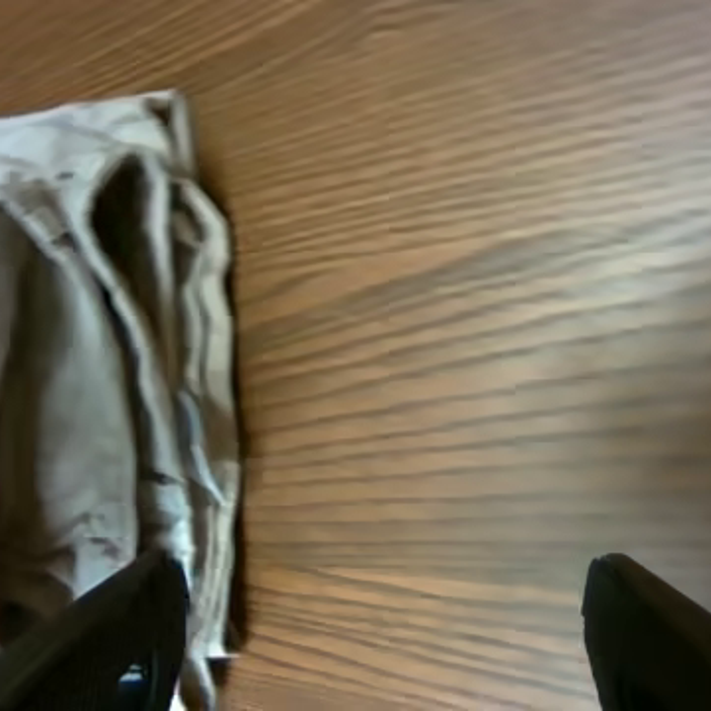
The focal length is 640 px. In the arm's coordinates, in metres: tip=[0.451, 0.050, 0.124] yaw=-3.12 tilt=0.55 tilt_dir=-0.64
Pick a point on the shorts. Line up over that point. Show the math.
Shorts: at (14, 356)
Going straight down, the gripper lands at: (559, 422)
Error right in the image ≈ -0.208 m
Error up in the image ≈ 0.017 m
Image right, in the arm's axes = (cos(yaw), sin(yaw)) = (cos(-3.12), sin(-3.12)) = (-1.000, -0.022)
Image up, in the arm's axes = (-sin(yaw), cos(yaw)) = (0.022, -1.000)
Move = error right · image right + error up · image up = -0.208 · (-1.000, -0.022) + 0.017 · (0.022, -1.000) = (0.208, -0.012) m
Target = tip + move = (0.451, 0.050) + (0.208, -0.012) = (0.659, 0.038) m
Length of the move = √(0.208² + (-0.012)²) = 0.208 m
Lined up before moving (within 0.02 m)? 0.208 ≥ 0.02, so no
